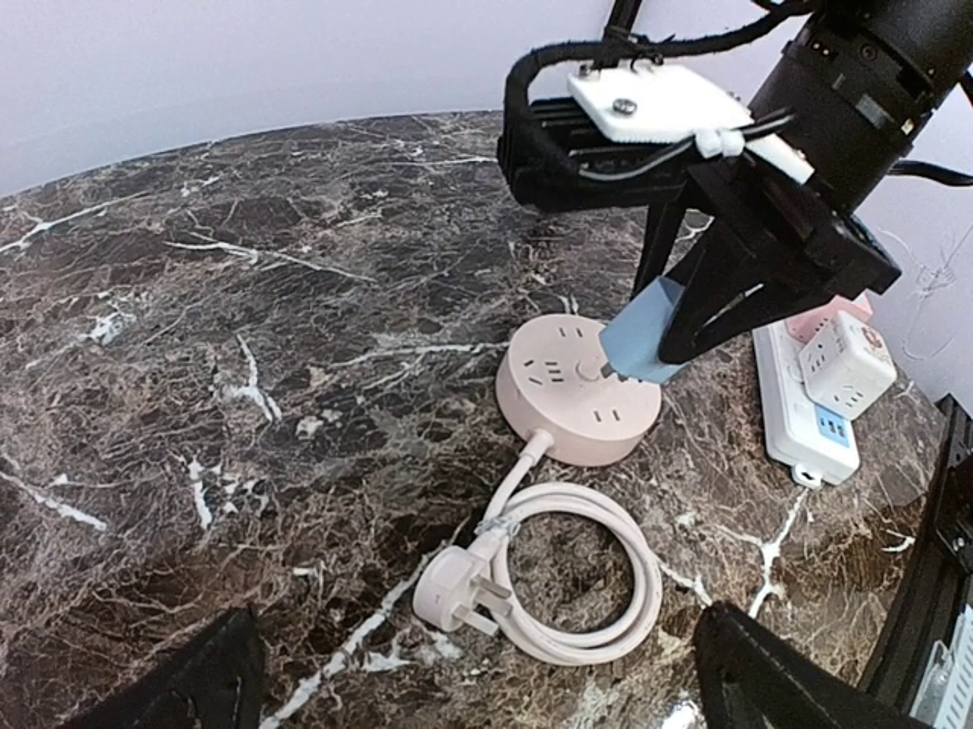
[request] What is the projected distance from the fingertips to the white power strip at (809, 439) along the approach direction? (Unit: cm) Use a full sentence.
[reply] In the gripper's forward direction, the gap from the tips to the white power strip at (809, 439) measures 20.8 centimetres.
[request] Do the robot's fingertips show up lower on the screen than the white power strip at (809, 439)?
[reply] Yes.
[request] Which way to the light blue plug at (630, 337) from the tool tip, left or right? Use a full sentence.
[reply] With respect to the fingers, the light blue plug at (630, 337) is located on the right.
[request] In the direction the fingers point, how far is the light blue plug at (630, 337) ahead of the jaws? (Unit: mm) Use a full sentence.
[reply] The remaining forward travel before the fingers are even with the light blue plug at (630, 337) is 147 millimetres.
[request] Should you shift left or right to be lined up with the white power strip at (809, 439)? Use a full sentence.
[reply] The lateral correction needed for the white power strip at (809, 439) is to the right.
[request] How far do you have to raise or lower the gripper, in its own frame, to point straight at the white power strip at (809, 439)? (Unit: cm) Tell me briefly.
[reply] You'd move 8.9 centimetres down.
